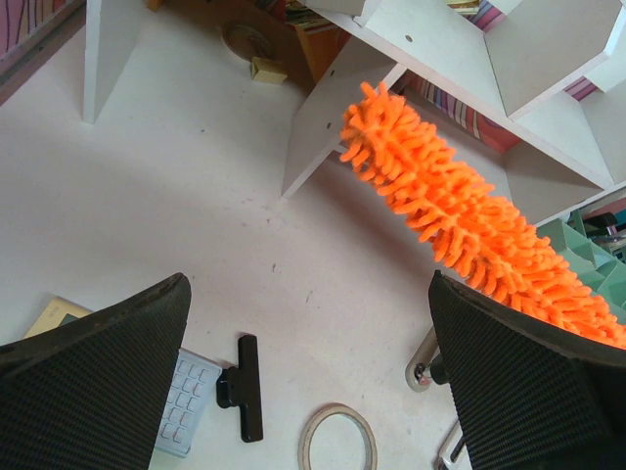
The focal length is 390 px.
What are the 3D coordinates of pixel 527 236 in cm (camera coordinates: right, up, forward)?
(18.5, -0.2, 33.0)

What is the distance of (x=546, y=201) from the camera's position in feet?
1.722

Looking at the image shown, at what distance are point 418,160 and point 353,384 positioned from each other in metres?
0.276

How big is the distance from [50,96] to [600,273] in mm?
943

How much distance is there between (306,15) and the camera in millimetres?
500

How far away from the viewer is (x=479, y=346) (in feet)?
0.339

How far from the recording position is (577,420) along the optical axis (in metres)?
0.066

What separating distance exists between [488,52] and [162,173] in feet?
1.307

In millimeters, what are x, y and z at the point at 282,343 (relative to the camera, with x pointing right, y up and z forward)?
(-35, -121, 428)

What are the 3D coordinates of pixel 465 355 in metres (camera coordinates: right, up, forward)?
(0.045, -0.036, 0.113)

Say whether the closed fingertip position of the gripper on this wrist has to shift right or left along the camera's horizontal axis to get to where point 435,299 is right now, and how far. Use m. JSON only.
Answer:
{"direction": "right", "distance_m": 0.047}

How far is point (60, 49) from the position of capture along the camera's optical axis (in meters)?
0.449

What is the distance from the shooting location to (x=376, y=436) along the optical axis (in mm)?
434

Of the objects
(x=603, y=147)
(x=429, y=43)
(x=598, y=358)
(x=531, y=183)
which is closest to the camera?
(x=598, y=358)

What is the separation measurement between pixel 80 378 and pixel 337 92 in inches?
16.80

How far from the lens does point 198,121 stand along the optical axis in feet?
1.647

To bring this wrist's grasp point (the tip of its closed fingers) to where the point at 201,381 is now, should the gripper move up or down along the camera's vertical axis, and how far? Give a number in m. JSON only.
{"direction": "down", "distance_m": 0.117}

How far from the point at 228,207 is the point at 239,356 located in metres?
0.178

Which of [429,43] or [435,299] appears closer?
[435,299]

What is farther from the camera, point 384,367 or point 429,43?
point 384,367

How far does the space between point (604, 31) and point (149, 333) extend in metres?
0.405

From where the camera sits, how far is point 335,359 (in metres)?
0.451

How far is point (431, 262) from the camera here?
2.002 feet

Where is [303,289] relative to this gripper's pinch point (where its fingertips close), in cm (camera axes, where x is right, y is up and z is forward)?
(-1.0, -4.9, 32.2)

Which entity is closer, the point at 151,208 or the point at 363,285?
the point at 151,208

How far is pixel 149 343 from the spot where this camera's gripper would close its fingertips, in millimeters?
61

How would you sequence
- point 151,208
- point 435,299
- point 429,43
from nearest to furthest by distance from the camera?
1. point 435,299
2. point 429,43
3. point 151,208
